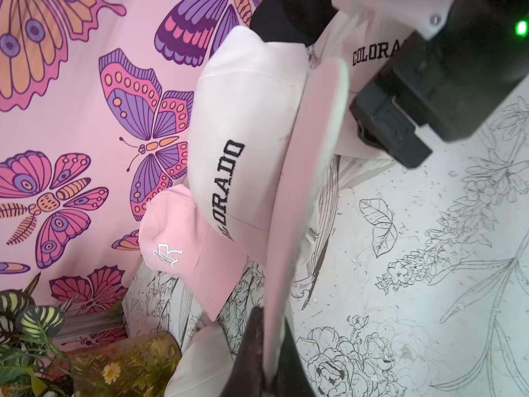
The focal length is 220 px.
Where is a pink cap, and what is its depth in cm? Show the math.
Position in the image: (183, 248)
Edges: (147, 204), (229, 296)
Size in the image = sqrt((229 - 147)**2 + (296 - 204)**2) = 123 px
True size ~ 20.9 cm
Depth = focal length * true size / size in the image = 220 * 20.9 / 123 = 37.4 cm
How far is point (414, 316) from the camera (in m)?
0.229
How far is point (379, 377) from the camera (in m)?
0.237
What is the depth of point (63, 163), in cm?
39.5
